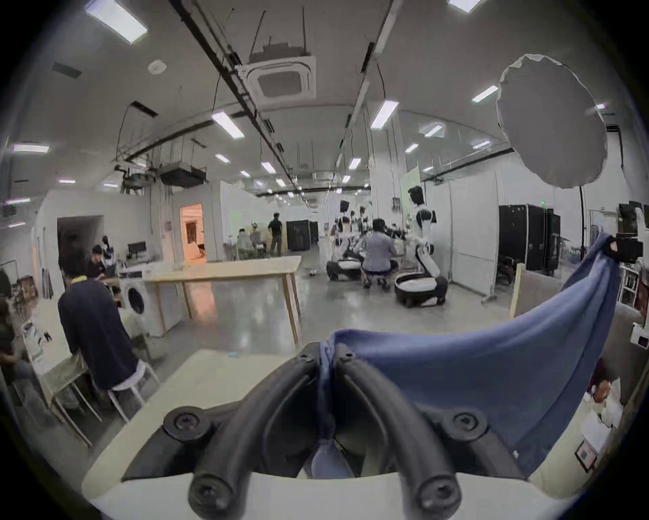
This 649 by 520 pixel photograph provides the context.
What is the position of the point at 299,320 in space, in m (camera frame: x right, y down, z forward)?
(-0.313, 0.740, 2.303)

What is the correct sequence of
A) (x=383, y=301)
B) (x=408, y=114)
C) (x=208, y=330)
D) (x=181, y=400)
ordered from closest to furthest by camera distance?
(x=181, y=400) < (x=208, y=330) < (x=383, y=301) < (x=408, y=114)

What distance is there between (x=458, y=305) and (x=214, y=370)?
105.70 inches

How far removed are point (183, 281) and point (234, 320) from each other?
3.392ft

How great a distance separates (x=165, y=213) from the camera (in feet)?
17.519

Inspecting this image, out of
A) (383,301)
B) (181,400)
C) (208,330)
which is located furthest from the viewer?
(383,301)

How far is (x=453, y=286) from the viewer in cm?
279.4

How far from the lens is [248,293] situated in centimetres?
344.1

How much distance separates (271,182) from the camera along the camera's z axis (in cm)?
745.0

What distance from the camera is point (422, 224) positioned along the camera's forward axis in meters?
2.100

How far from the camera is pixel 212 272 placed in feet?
5.612

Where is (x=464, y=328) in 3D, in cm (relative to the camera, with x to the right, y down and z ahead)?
(148.0, 71.9, 161.3)

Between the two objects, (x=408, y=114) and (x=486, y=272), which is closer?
(x=486, y=272)

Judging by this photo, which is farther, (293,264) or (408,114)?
(408,114)

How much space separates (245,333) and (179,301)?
1.084 metres

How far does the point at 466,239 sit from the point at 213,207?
23.319 ft

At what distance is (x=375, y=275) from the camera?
298.7 centimetres

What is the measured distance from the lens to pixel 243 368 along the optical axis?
30.88 inches

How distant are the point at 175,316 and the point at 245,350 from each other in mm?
1202

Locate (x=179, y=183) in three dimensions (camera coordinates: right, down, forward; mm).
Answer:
(-4967, -2643, 5028)

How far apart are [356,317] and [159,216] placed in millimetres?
7251

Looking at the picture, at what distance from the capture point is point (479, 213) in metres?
2.141
